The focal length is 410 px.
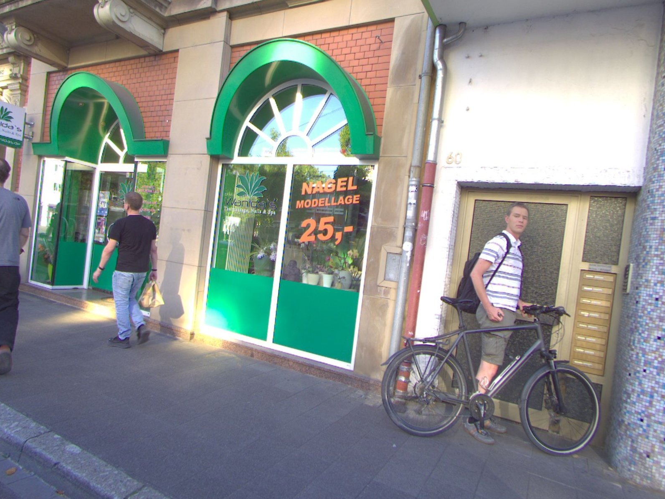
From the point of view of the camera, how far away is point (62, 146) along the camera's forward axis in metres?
7.07

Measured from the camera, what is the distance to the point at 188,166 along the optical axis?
5.62m

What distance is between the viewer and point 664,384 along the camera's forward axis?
2.95 meters

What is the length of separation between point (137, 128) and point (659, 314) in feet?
21.4

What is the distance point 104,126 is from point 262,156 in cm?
331

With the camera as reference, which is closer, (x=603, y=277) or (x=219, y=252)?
(x=603, y=277)

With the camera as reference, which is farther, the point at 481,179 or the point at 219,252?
the point at 219,252

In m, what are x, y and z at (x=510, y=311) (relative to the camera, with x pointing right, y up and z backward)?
(1.51, -0.51, -3.48)

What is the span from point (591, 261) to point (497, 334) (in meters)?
1.20

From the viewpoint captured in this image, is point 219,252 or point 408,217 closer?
point 408,217

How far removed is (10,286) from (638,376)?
17.3 feet

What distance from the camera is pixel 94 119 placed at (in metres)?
7.23

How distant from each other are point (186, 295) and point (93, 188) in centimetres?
549

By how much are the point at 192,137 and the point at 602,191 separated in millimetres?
4845

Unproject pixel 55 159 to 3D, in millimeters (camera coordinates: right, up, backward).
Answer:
(-4913, 1535, -7270)

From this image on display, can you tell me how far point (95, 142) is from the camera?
24.6 ft

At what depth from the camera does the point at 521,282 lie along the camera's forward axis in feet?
11.8

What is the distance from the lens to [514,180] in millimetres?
3900

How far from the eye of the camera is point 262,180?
5209mm

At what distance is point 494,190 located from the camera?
4.24 metres

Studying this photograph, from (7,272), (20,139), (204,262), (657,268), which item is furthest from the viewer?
(20,139)

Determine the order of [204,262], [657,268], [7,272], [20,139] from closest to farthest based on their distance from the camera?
[657,268], [7,272], [204,262], [20,139]

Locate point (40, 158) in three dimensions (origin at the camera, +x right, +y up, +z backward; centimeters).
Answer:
(-531, 159, -746)
